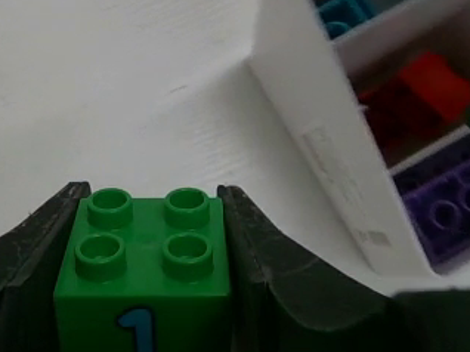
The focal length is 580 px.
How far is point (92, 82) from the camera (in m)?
0.329
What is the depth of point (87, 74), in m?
0.330
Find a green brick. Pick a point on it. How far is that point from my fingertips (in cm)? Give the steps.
Where the fingertips would meet: pixel (151, 197), depth ≈ 14.9 cm
Green brick: pixel (142, 292), depth ≈ 10.0 cm
Forward = object depth - fingertip depth = 10.0 - 14.9 = -4.9 cm
Right of the fingertips ≈ 0.0 cm
Down from the fingertips ≈ 1.1 cm
Total distance = √(forward² + right² + down²) = √((-4.9)² + 0.0² + 1.1²) = 5.0 cm
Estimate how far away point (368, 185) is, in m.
0.239
